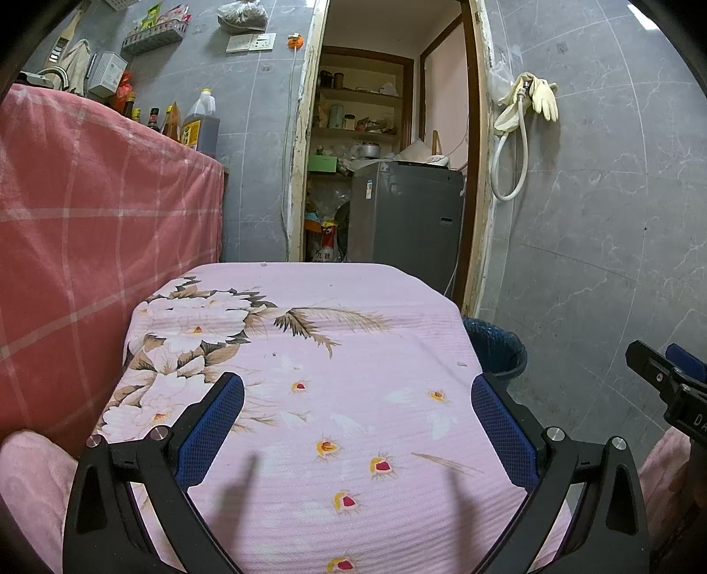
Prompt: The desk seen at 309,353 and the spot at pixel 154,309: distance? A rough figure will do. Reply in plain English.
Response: In the real scene, the desk seen at 309,353 and the spot at pixel 154,309 are separated by 8 inches, point to point.

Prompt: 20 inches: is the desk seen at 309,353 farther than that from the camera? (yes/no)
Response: No

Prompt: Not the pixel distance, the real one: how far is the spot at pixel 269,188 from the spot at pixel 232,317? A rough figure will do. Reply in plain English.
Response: Straight-line distance, the spot at pixel 269,188 to the spot at pixel 232,317: 25 inches.

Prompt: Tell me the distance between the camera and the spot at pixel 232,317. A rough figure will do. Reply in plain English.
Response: The depth of the spot at pixel 232,317 is 11 inches.

